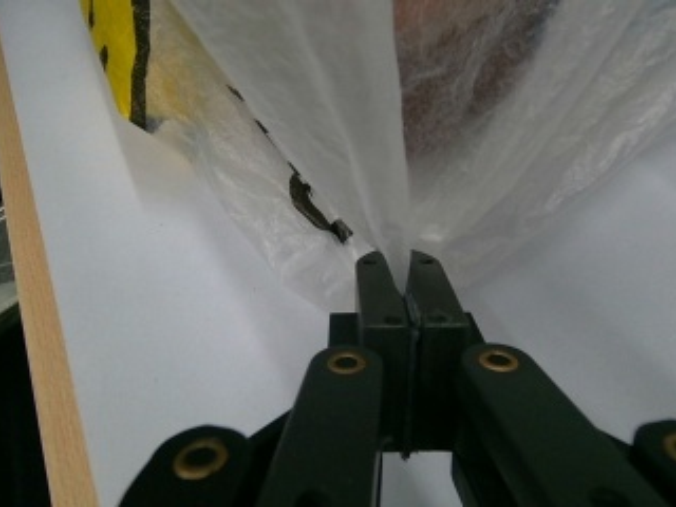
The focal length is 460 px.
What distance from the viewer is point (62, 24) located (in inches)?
9.10

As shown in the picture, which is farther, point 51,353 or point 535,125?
point 51,353

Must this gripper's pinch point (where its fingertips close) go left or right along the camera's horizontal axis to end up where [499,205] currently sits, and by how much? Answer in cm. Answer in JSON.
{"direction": "right", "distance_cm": 2.9}

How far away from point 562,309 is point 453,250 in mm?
32

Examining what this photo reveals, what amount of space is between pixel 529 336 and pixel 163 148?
14.2 cm

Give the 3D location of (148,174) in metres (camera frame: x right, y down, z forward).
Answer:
(-0.069, -0.029, 0.170)

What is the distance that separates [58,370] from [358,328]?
120 millimetres

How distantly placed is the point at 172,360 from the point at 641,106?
14.7cm

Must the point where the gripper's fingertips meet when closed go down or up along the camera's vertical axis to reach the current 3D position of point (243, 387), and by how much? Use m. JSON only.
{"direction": "down", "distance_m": 0.029}

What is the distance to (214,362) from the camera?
0.425 feet

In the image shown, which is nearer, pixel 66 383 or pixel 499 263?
pixel 499 263

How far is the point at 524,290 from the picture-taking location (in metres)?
0.118

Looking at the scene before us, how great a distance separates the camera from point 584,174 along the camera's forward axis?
11.3 centimetres

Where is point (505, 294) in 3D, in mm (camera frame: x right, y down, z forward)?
(42, 10, 112)

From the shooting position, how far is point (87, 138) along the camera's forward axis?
187 mm

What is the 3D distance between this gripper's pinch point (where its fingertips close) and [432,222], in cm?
1.9

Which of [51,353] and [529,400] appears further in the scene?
[51,353]

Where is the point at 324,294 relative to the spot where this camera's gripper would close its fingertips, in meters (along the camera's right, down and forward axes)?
(-0.017, 0.004, 0.006)

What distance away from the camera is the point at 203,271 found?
0.475ft

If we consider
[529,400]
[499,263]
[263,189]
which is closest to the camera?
[529,400]

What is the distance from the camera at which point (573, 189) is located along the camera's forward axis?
112 mm

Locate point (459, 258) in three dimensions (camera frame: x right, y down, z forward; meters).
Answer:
(0.031, 0.001, 0.114)

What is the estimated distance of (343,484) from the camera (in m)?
0.048

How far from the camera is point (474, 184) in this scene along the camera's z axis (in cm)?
12.0

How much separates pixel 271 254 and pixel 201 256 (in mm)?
30

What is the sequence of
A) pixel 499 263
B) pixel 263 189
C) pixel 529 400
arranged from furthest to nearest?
pixel 263 189, pixel 499 263, pixel 529 400

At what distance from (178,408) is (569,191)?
11.7 cm
